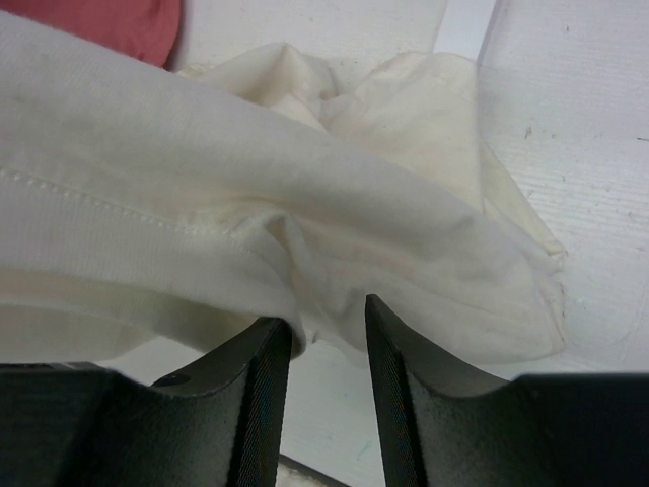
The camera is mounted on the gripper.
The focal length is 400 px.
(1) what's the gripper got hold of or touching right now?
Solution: The left finger seems to be touching a fold of cream-coloured cloth.
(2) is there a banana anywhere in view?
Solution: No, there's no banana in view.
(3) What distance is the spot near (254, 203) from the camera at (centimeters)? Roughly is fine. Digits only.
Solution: 14
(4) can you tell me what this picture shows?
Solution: A close-up of two black gripper fingers at a crumpled off-white cloth on a white surface, with a bit of red fabric in the top left corner.
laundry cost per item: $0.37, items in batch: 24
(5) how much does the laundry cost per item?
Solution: It costs $0.37 per item.
